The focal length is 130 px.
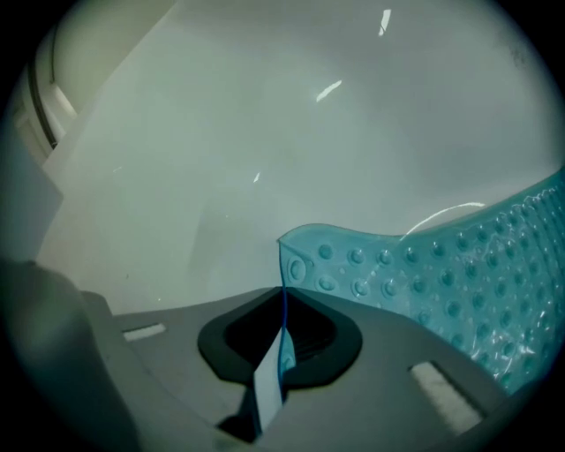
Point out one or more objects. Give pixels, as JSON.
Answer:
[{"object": "mat", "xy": [459, 283]}]

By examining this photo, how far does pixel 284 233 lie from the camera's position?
136 mm
